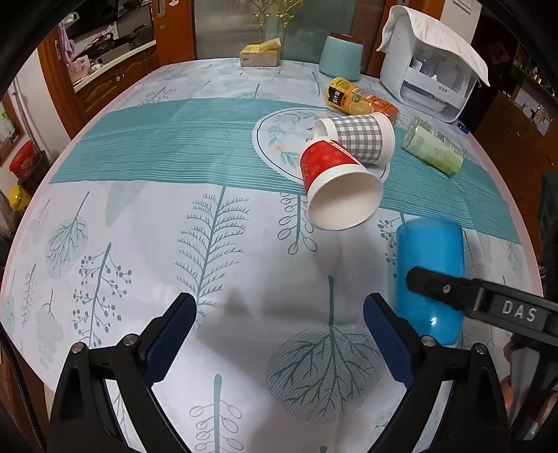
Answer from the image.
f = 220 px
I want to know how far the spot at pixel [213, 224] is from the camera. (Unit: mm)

199 mm, roughly.

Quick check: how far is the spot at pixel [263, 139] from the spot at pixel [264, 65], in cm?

Best guess: 38.5 cm.

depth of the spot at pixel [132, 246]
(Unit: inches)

About 7.1 in from the camera.

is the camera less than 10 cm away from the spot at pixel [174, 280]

no

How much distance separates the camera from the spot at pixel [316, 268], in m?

It's roughly 0.187 m from the lens.

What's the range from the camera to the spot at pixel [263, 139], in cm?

Its depth is about 27.1 cm.

